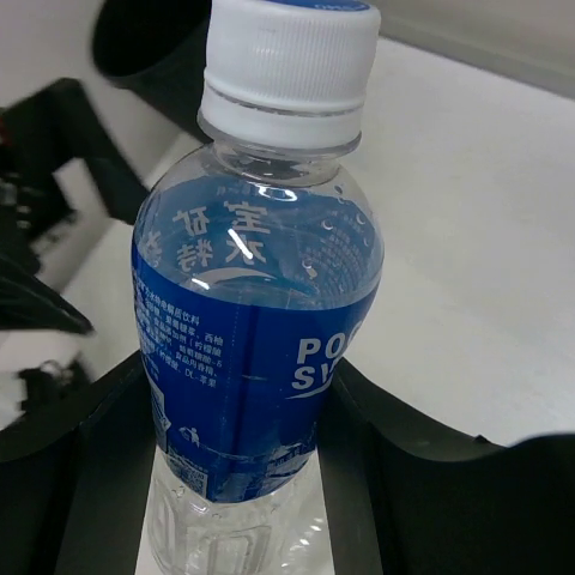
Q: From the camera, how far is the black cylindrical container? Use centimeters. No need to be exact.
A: 65cm
